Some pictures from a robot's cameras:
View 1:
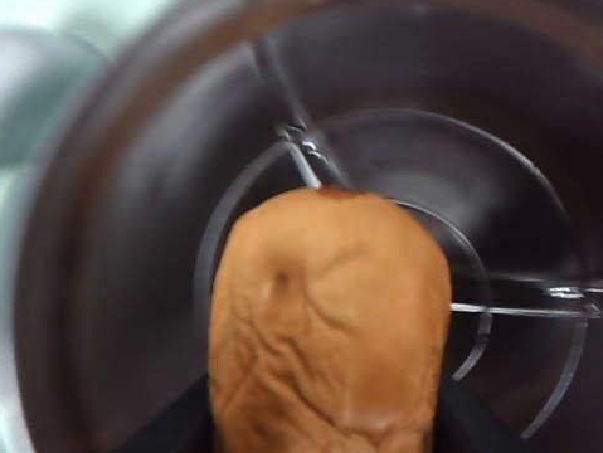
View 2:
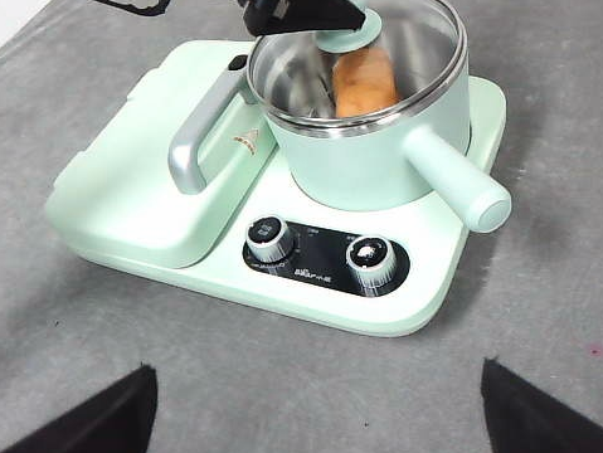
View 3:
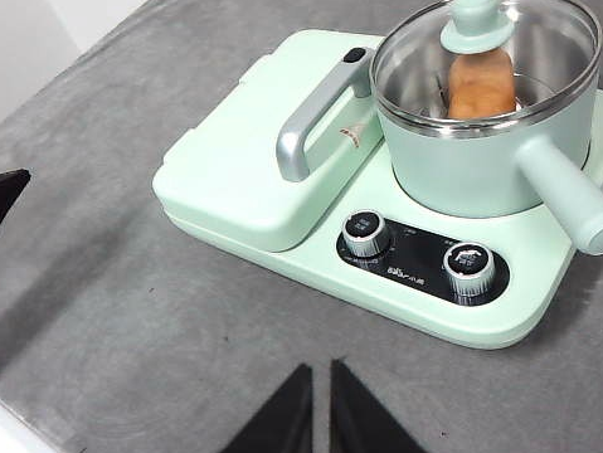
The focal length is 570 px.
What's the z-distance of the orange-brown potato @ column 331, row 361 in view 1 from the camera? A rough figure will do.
In camera coordinates, the orange-brown potato @ column 331, row 361 in view 1 has a depth of 3 in.

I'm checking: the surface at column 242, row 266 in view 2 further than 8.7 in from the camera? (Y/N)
Y

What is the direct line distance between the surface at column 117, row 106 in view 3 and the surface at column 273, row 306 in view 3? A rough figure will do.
The surface at column 273, row 306 in view 3 lies at a distance from the surface at column 117, row 106 in view 3 of about 18 in.

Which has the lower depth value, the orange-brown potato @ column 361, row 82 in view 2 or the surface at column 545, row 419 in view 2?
Depth-wise, of the orange-brown potato @ column 361, row 82 in view 2 and the surface at column 545, row 419 in view 2, the nearer is the surface at column 545, row 419 in view 2.

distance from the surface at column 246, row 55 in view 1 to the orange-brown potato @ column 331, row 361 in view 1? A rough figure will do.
From the surface at column 246, row 55 in view 1 to the orange-brown potato @ column 331, row 361 in view 1 it is 4 in.

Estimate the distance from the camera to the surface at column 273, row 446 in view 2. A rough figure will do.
The surface at column 273, row 446 in view 2 appears at a camera distance of 16 in.

